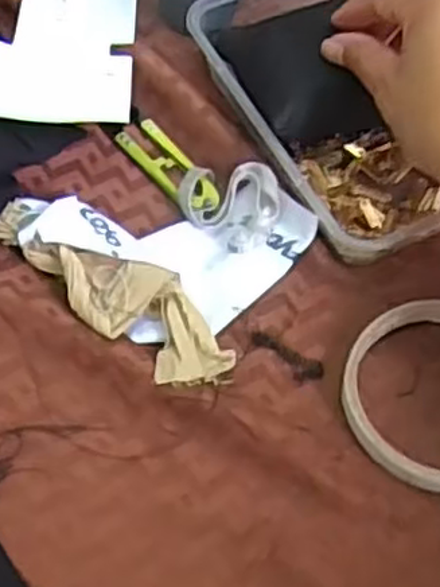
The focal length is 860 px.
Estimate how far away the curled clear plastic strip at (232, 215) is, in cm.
41.1
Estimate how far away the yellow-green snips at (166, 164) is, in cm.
42.9
